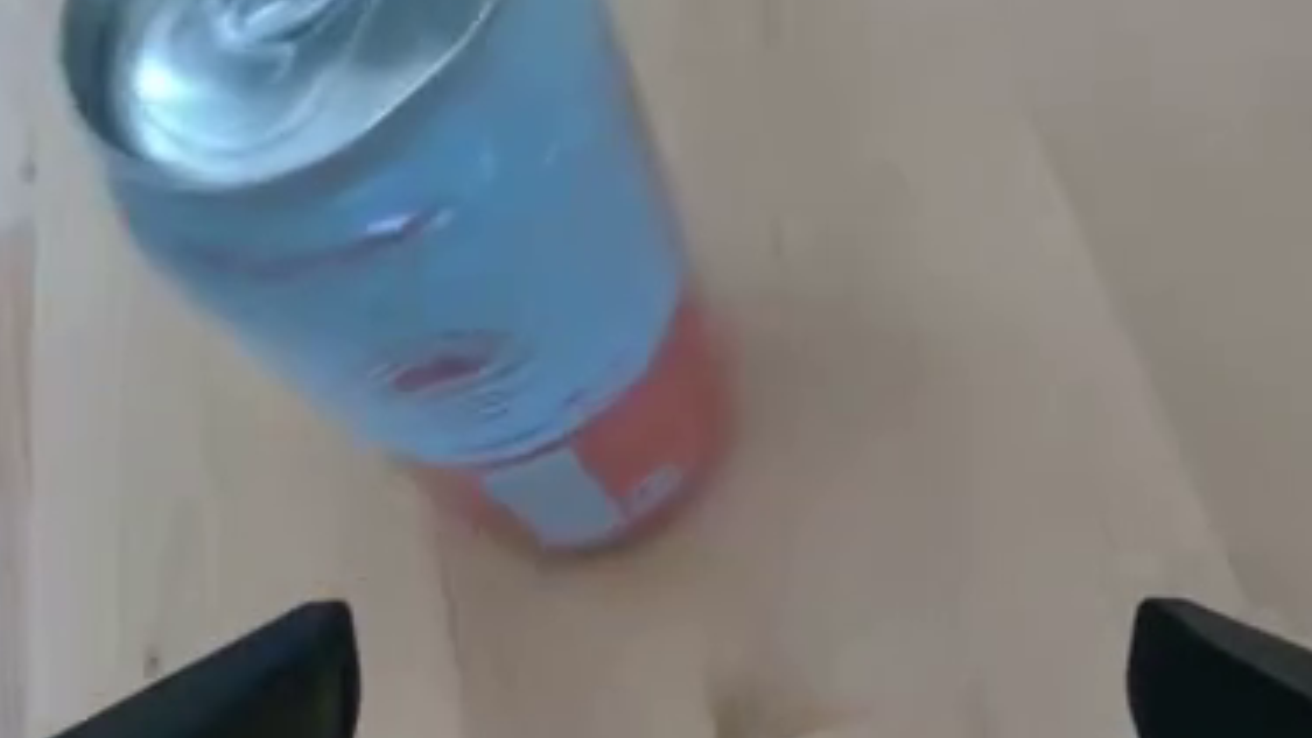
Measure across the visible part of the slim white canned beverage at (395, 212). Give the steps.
True span ≈ 5.9 cm
Edges: (257, 351), (603, 4)
Span in the image = √((603 − 257)² + (351 − 4)²) = 490 px
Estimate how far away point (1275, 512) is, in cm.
19.7
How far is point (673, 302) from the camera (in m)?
0.175
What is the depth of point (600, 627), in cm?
21.6
